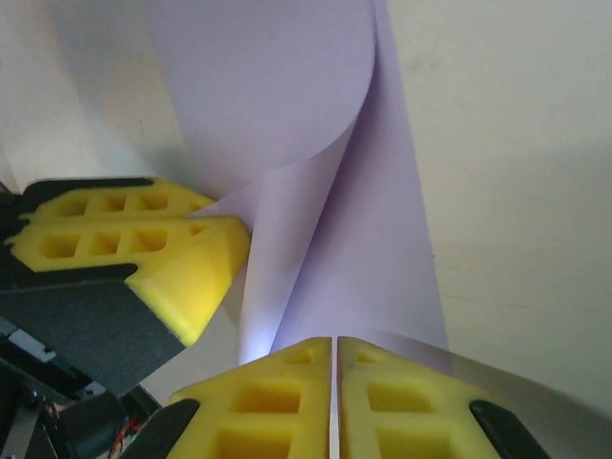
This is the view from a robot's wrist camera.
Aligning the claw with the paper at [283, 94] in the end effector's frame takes 1 cm left and 5 cm up.
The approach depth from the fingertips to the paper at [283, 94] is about 4 cm.
